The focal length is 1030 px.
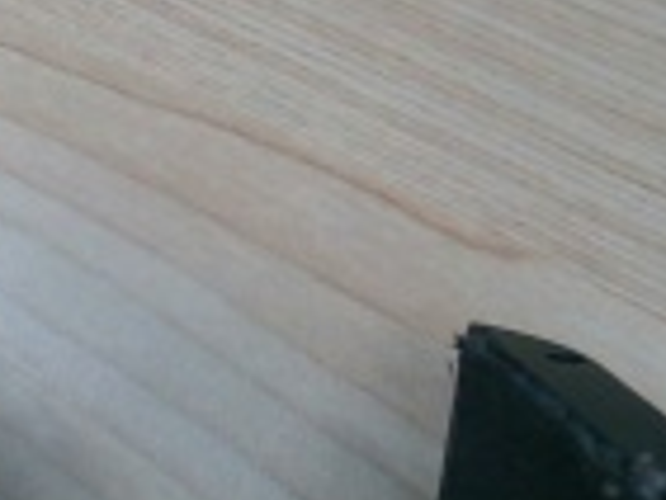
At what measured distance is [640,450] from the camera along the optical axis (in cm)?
7.6

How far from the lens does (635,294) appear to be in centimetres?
13.6

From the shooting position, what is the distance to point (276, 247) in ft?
0.43

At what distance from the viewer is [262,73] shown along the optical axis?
147 mm

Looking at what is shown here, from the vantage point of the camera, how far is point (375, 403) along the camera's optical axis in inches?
4.74

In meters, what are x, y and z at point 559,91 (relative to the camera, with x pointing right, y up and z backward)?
(0.030, 0.021, -0.154)

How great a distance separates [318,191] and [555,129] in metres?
0.03

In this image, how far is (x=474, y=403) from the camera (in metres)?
0.09

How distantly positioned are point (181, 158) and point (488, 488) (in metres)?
0.07

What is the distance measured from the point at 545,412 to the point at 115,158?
7.2cm

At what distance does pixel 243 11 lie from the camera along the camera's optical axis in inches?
6.04

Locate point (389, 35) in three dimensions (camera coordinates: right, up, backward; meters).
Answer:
(0.007, 0.030, -0.156)

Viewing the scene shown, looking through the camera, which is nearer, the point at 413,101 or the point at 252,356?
the point at 252,356

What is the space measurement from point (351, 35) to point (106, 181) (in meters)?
0.04

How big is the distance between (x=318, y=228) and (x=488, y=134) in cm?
2.9

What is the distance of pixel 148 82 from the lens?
14.2 centimetres

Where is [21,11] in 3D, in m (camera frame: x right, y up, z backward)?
(-0.045, 0.035, -0.146)

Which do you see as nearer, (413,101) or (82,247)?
(82,247)

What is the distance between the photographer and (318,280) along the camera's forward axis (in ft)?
0.42

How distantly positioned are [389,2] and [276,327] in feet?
0.19
